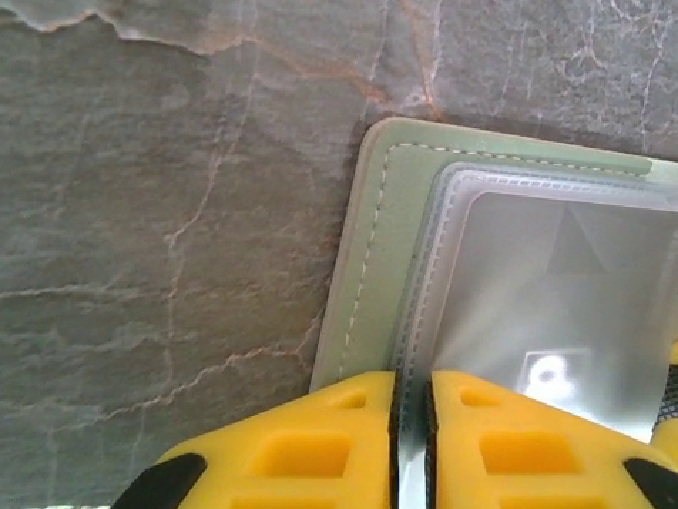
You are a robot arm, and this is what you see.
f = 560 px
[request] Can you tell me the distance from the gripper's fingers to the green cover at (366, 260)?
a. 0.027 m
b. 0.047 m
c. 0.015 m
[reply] a
